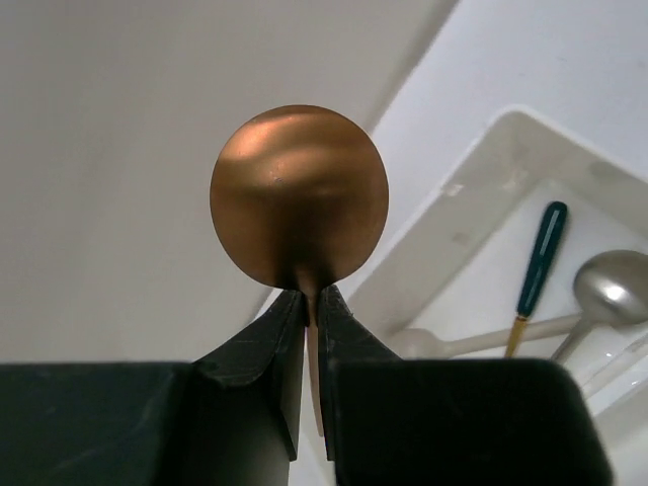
I want to know how far the copper spoon at [301, 194] is from pixel [429, 98]. My estimate is 33.0 cm.
What's the distance to the copper spoon at [301, 194] from the camera position? Depth: 10.4 cm.
Tell me how far into the scene pixel [626, 342] sits, measured from the camera. Maybe 24.1 cm.
Work out how far pixel [368, 300] is from the camera's viewpoint. 28.8 cm from the camera.
For my depth test, please say which of pixel [280, 198] and pixel [597, 133] is the farther object. The farther one is pixel [597, 133].
Which is the more distant of pixel [182, 77] and pixel [429, 98]? Pixel [429, 98] lies farther out.
Find the depth of pixel [290, 54]. Maybe 33.8 cm.
